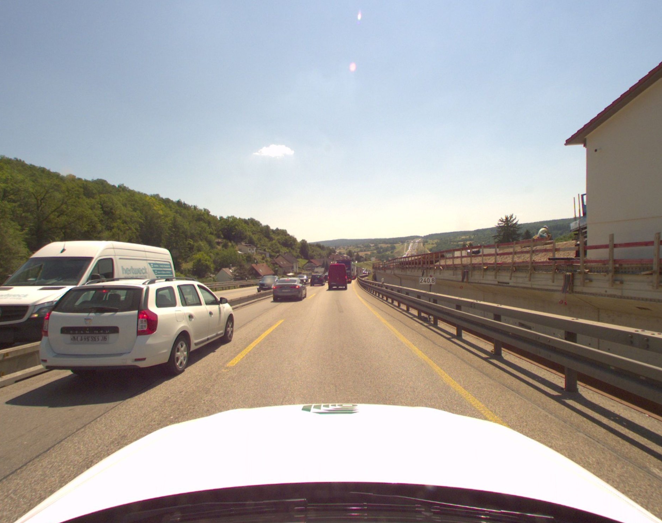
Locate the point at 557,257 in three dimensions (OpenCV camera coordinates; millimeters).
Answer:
(9288, -145, 14336)

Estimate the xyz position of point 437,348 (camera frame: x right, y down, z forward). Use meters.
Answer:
(2.17, 1.78, 7.06)

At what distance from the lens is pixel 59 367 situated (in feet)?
13.1

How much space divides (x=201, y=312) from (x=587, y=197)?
14.4 m

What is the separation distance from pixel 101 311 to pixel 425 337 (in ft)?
21.9

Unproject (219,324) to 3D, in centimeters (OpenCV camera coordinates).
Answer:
(-244, 136, 735)

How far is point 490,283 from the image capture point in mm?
20488

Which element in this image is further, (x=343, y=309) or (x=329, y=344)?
(x=343, y=309)

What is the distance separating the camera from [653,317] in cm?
1154

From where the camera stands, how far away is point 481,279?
21590mm

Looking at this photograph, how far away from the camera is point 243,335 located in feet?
28.6

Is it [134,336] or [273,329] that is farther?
[273,329]

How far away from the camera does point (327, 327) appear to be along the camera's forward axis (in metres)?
10.0

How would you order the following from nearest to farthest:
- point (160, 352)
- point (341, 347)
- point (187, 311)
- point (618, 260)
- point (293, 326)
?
1. point (160, 352)
2. point (187, 311)
3. point (341, 347)
4. point (293, 326)
5. point (618, 260)

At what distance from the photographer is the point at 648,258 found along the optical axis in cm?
1042

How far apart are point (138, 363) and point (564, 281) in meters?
15.3

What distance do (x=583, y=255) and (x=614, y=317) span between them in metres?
2.56

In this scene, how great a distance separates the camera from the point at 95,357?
408 cm

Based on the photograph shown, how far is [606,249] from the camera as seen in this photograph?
12.6 meters

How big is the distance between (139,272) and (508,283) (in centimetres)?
1732

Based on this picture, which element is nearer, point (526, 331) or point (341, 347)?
point (526, 331)

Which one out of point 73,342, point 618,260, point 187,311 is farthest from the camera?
point 618,260

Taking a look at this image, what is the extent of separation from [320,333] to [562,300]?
34.8 ft
